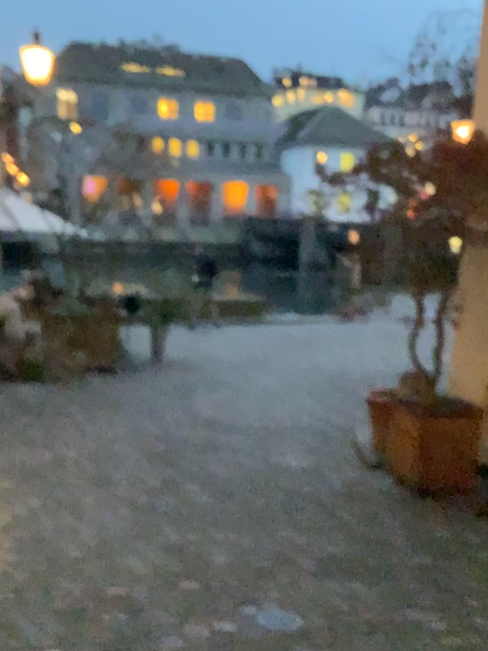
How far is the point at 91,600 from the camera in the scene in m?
3.49

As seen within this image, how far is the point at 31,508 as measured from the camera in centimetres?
466

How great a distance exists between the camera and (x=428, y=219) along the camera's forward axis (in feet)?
16.2

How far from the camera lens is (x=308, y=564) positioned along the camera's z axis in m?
4.10

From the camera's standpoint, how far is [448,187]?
503cm

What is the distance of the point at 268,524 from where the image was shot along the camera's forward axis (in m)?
4.71

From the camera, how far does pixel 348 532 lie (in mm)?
4669

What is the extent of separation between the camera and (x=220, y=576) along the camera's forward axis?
12.7 ft

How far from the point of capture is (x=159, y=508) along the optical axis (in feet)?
16.0
